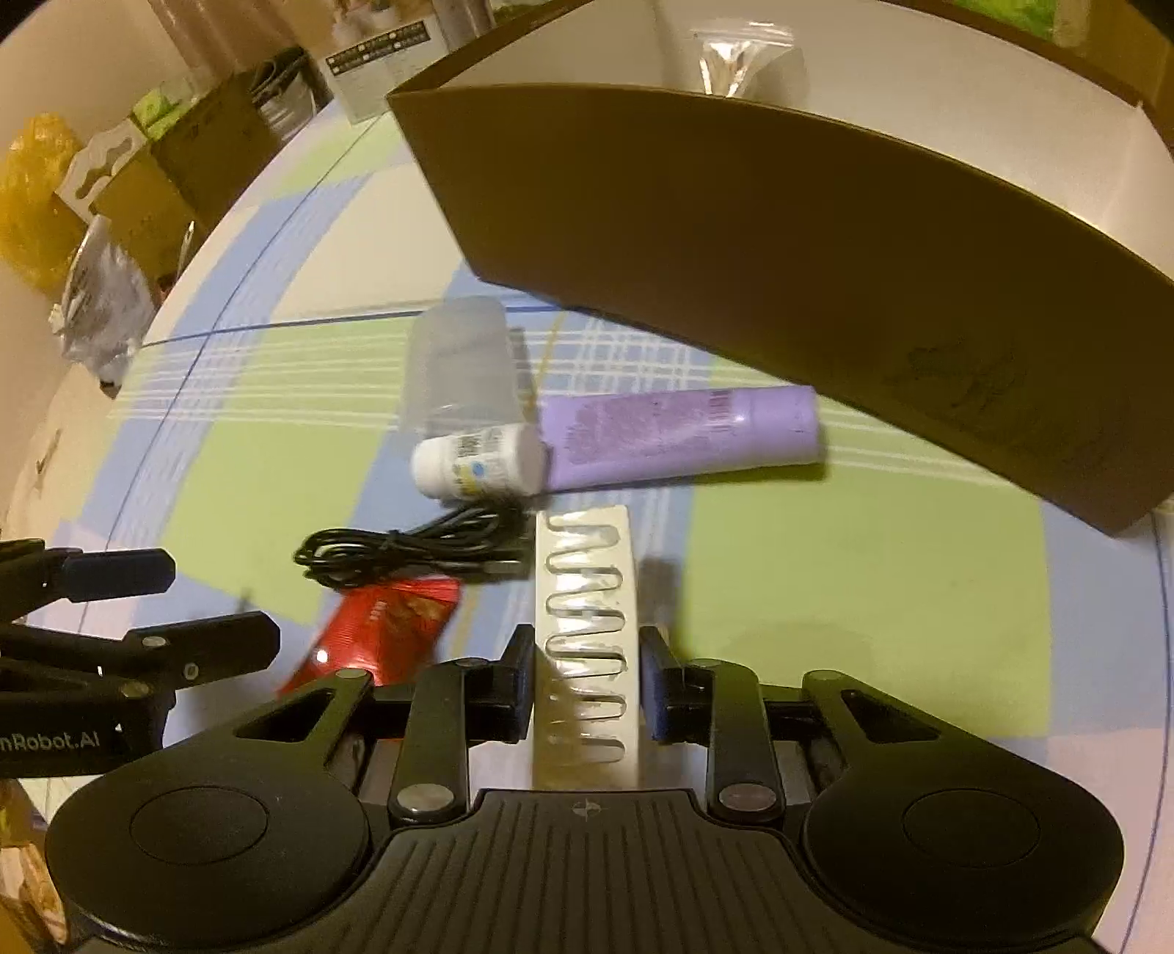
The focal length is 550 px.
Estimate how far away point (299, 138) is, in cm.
47.1
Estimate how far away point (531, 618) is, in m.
0.195
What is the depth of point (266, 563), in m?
0.233
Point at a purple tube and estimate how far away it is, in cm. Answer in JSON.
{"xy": [609, 439], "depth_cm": 20.4}
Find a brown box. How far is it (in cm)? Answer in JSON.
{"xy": [943, 243], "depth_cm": 11.4}
